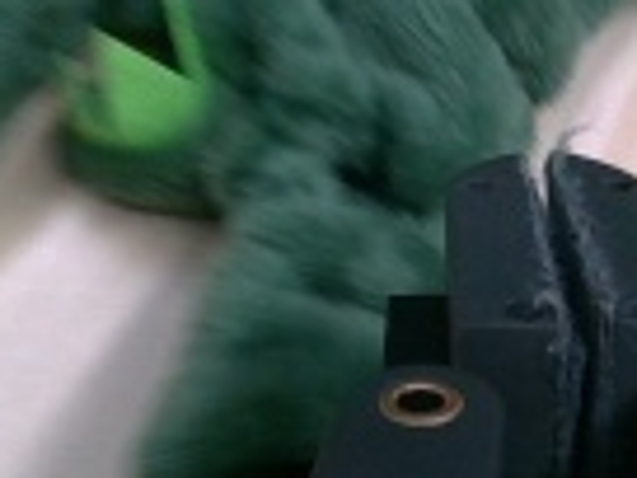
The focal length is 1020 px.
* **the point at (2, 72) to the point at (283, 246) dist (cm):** 6.2
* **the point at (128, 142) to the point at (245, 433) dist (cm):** 6.2
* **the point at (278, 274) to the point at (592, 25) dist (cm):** 10.6
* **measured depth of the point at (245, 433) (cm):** 13.7
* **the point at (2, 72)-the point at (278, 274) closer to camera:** point at (278, 274)
